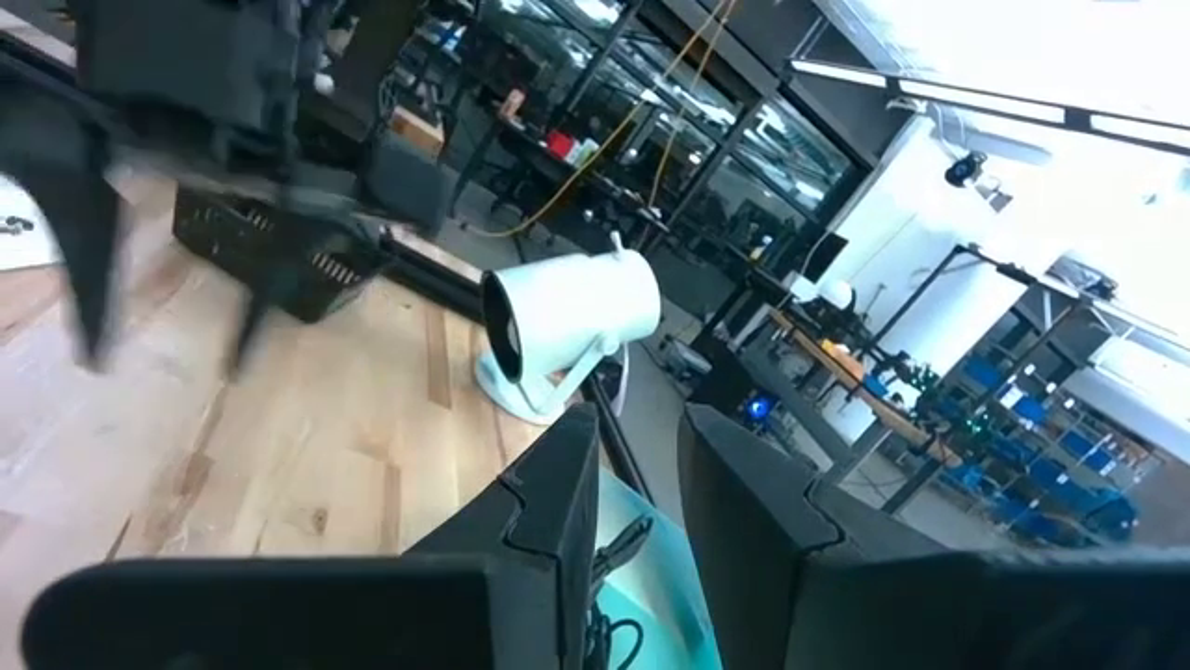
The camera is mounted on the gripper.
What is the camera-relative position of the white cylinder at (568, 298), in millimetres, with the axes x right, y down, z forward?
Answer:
(-23, -31, 546)
